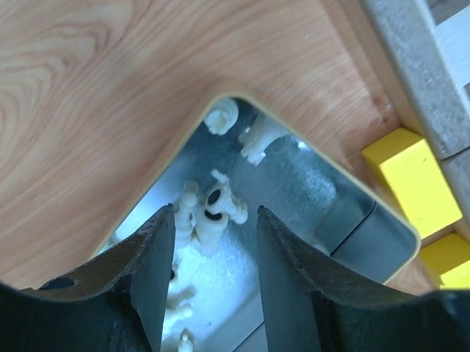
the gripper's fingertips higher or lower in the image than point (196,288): higher
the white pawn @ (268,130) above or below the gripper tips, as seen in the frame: above
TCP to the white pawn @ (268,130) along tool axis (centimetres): 4.3
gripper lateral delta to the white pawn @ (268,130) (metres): 0.025 right
